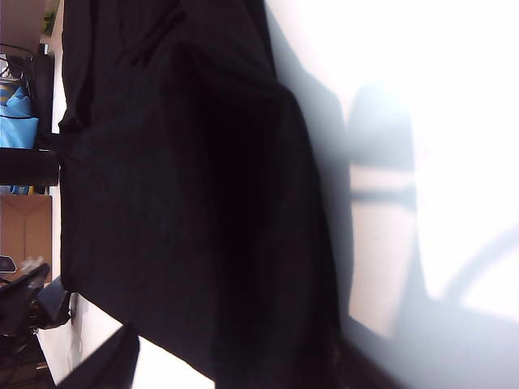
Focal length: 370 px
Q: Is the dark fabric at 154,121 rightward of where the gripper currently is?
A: Nope.
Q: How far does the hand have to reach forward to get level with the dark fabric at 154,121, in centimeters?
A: 15.5 centimeters.
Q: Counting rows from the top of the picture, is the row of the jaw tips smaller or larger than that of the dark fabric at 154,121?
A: Larger.
